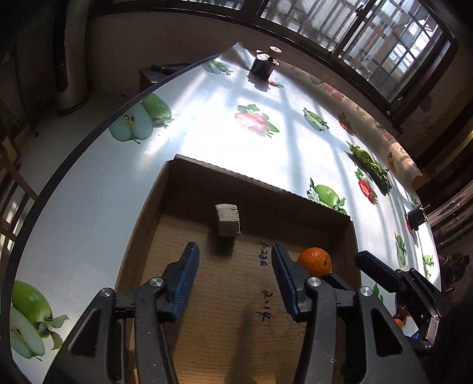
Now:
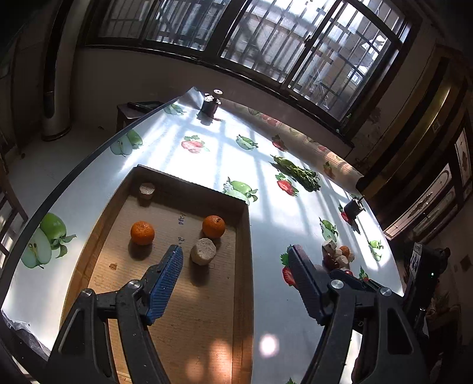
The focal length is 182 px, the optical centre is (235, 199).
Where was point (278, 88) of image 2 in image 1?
[328, 57]
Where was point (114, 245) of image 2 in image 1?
hidden
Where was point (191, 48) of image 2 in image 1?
[225, 7]
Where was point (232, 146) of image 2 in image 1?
[302, 124]
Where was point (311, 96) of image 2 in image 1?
[362, 71]
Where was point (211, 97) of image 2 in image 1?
[266, 56]
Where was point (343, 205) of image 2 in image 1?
[407, 212]
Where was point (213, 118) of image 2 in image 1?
[269, 83]
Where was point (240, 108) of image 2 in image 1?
[300, 73]
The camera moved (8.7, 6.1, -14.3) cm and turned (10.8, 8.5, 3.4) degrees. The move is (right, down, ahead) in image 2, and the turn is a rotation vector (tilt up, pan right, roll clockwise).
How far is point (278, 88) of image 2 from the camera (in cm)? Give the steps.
In image 1: (328, 57)
Lens distortion: too large to triangulate
Depth ≈ 118.7 cm
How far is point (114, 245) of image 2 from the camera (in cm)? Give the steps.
In image 1: hidden, so can't triangulate
Depth ≈ 20.0 cm
